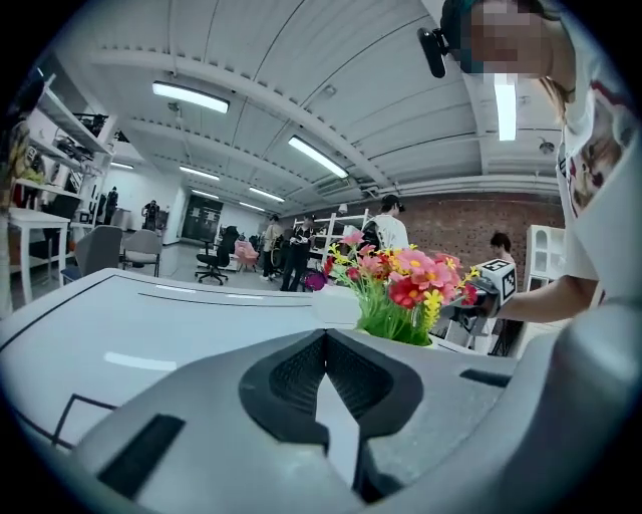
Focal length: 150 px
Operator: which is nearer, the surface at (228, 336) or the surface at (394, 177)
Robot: The surface at (228, 336).
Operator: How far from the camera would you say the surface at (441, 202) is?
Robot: 2.34 metres.
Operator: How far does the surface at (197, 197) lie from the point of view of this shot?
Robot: 4.53 metres.
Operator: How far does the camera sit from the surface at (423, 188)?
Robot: 2.42 metres.
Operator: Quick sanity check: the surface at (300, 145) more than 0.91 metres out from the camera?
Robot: Yes.
